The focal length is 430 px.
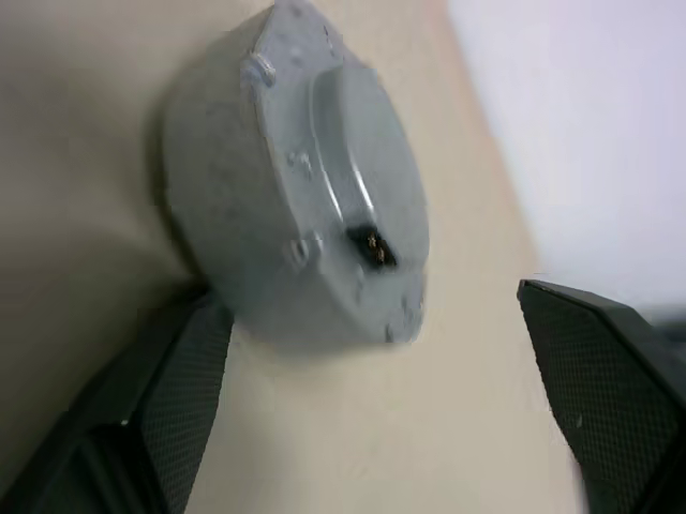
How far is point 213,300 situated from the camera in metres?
0.08

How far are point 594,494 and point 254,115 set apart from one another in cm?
8.8

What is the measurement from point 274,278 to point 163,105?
4.8 cm

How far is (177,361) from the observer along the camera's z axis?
68mm

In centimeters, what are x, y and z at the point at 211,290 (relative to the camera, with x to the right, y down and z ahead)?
(-2.6, 0.6, 8.6)

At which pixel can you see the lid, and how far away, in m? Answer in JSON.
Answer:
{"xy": [306, 202], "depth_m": 0.076}

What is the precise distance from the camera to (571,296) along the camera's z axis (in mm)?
83

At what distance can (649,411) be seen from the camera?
2.40 inches

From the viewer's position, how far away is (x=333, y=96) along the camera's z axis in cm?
8.2

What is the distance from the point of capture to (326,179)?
0.269 feet

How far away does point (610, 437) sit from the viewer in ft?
0.23

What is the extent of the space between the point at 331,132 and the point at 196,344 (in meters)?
0.05

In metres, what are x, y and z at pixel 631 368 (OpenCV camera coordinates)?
(0.044, 0.017, 0.063)

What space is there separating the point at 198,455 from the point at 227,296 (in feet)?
0.10

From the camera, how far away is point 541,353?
0.302 feet
